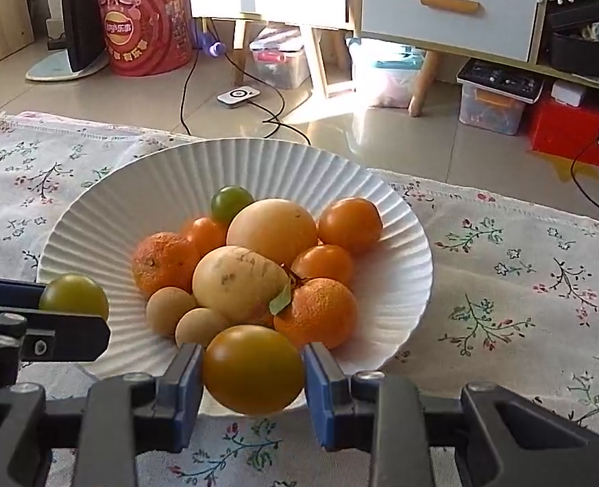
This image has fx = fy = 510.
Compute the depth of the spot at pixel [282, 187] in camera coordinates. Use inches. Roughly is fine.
About 13 inches.
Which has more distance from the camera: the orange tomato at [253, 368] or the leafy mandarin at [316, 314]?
The leafy mandarin is the more distant one.
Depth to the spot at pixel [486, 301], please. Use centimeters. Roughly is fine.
It's about 29 centimeters away.
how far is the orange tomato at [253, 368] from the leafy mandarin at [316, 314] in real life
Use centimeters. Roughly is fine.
Close to 9 centimeters.
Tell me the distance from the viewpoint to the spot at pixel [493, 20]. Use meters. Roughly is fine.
Estimated at 0.90 meters.
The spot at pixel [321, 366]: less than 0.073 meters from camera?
no
